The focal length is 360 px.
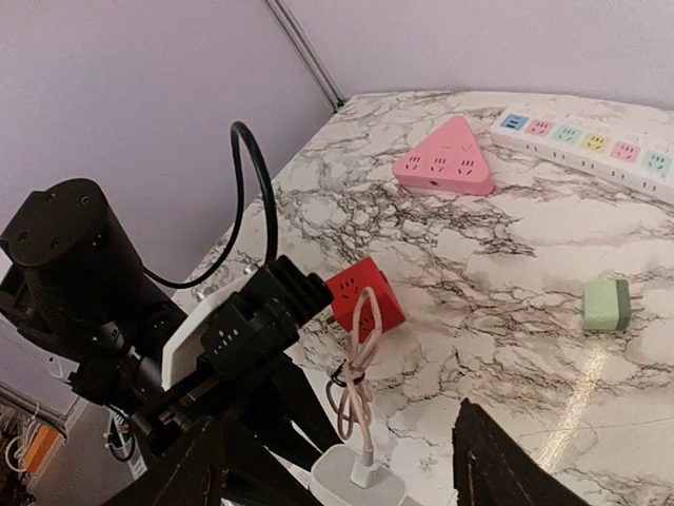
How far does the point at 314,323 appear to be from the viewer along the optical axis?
449 mm

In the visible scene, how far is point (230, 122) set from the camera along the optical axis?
74.2cm

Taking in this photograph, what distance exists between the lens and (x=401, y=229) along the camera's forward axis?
474 mm

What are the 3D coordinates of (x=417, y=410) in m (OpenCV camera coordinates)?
(0.084, 0.151, 0.315)

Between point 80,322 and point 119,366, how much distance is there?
0.118ft

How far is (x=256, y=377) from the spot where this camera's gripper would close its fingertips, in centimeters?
8.6

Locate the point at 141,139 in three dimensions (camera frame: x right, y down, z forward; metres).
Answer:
(-0.364, -0.216, 0.624)

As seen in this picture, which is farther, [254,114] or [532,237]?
[254,114]

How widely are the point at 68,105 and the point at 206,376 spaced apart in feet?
2.082

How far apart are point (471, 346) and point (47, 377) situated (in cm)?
79.8

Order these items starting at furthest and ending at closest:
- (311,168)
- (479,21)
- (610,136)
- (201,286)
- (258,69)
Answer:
(258,69)
(311,168)
(201,286)
(479,21)
(610,136)

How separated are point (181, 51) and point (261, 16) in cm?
21.9

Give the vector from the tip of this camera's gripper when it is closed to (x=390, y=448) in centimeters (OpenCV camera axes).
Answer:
(5.7, 13.3, 20.9)

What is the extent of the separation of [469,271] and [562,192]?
0.158 m

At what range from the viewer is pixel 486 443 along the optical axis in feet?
0.239

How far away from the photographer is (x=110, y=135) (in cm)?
58.1

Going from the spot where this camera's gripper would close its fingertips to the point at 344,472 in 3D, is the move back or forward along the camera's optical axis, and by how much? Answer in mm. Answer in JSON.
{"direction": "forward", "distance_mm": 46}

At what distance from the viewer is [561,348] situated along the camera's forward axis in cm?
27.6

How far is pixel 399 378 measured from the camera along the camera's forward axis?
1.133 ft

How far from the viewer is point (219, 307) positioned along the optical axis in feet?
0.391

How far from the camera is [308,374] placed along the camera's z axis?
404mm

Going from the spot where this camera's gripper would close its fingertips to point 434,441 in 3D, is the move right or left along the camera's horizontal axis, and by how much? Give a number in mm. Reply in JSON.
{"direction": "right", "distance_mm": 94}

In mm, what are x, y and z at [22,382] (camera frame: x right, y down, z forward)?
(-644, 277, 542)

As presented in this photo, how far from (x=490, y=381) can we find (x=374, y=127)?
1.740 ft

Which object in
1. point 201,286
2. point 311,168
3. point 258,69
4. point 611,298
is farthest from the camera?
point 258,69

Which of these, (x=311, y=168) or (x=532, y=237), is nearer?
(x=532, y=237)

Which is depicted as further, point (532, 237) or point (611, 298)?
point (532, 237)
